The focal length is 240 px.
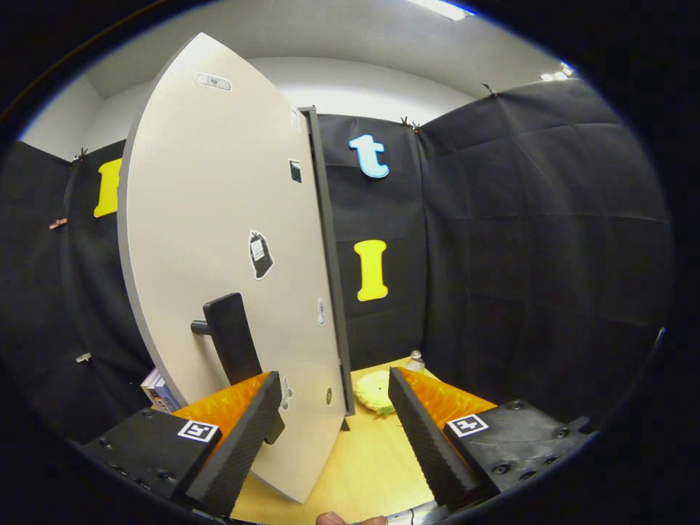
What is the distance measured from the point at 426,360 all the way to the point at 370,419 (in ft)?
2.466

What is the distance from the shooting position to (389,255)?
3.528 ft

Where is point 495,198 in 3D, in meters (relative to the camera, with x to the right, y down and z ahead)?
(0.570, -0.288, 0.779)

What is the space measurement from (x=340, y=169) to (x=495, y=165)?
0.661 meters

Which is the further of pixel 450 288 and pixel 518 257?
pixel 450 288

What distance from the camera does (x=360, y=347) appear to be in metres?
1.066

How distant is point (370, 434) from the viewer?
0.480 metres

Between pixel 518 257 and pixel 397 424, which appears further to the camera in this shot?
pixel 518 257

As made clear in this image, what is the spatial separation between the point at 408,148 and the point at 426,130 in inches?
6.49

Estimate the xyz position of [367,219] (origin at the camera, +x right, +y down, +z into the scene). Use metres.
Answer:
(0.080, -0.215, 1.033)

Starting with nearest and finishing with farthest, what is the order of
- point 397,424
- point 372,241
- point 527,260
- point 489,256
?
point 397,424, point 527,260, point 489,256, point 372,241

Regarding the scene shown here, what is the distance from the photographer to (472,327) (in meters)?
0.937

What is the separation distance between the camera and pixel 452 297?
1.053m

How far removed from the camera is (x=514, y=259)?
0.737 metres

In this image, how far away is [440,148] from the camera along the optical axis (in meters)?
0.982

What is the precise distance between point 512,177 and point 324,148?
31.31 inches

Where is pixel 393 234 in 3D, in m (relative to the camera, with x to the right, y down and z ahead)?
(0.199, -0.148, 1.076)

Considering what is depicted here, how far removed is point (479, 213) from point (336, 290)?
766 millimetres

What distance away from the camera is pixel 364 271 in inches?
41.00

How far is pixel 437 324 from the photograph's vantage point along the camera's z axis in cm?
112.2

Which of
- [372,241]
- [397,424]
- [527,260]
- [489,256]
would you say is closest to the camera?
[397,424]

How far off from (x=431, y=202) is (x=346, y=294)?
66.1cm

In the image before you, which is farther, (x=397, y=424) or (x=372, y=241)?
(x=372, y=241)
